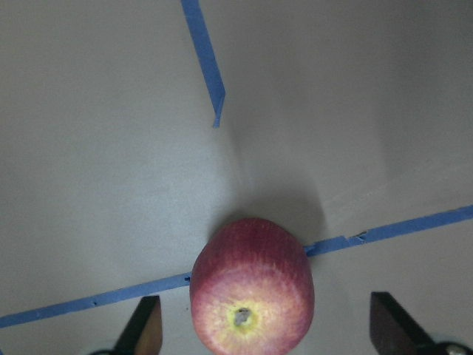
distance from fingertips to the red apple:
2cm
